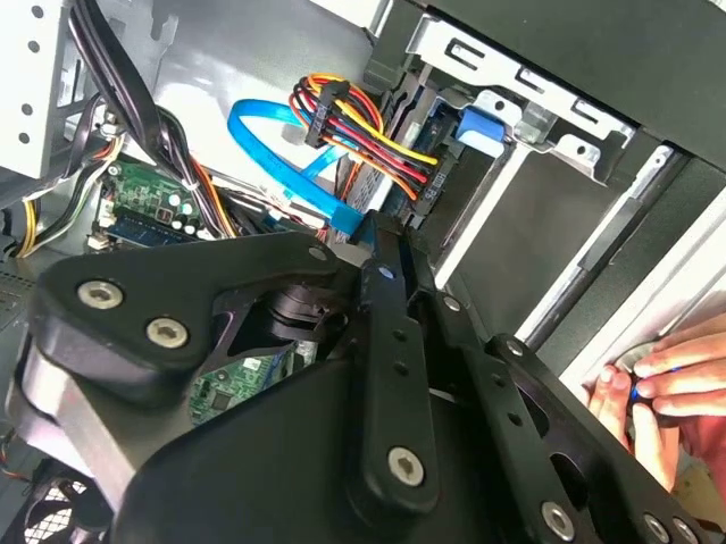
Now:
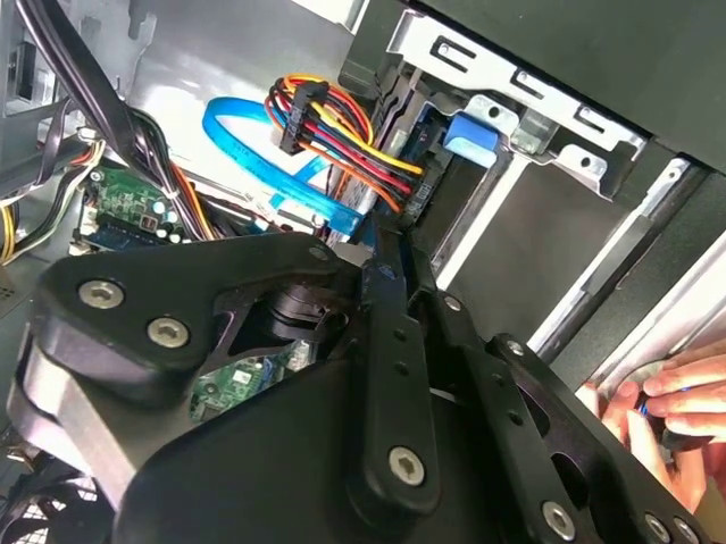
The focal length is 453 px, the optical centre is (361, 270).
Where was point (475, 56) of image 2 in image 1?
[484, 55]
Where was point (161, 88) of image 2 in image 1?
[175, 85]
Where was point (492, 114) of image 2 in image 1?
[498, 107]
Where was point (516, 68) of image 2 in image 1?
[520, 66]
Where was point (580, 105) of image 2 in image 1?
[576, 98]
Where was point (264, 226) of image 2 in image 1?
[277, 217]
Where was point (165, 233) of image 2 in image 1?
[180, 224]
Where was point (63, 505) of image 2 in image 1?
[83, 488]
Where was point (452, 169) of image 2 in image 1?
[464, 159]
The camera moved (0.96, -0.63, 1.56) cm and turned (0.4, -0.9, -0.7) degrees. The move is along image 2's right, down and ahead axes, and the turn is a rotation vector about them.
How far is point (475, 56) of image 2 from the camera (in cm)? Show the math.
In image 1: (484, 55)
Lens distortion: small
Without the rotation = (484, 55) rotated by (-0.4, 0.9, 0.7) degrees = (494, 59)
Disparity in x = 494 − 475 = 19 px
Pixels from centre = 494 − 361 = 133 px
Depth = (focal length × move right − pixels from centre × move ahead) / disparity = (453 × 0.96 − 133 × 1.56) / 19 = (434.88 − 207.48) / 19 = 227.4 / 19 = 12.0 cm
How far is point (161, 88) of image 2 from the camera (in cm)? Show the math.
In image 1: (175, 85)
Lens distortion: small
Without the rotation = (175, 85) rotated by (-0.4, 0.9, 0.7) degrees = (186, 88)
Disparity in x = 186 − 161 = 25 px
Pixels from centre = 186 − 361 = -175 px
Depth = (focal length × move right − pixels from centre × move ahead) / disparity = (453 × 0.96 − (-175) × 1.56) / 25 = (434.88 − (-273)) / 25 = 707.88 / 25 = 28.3 cm
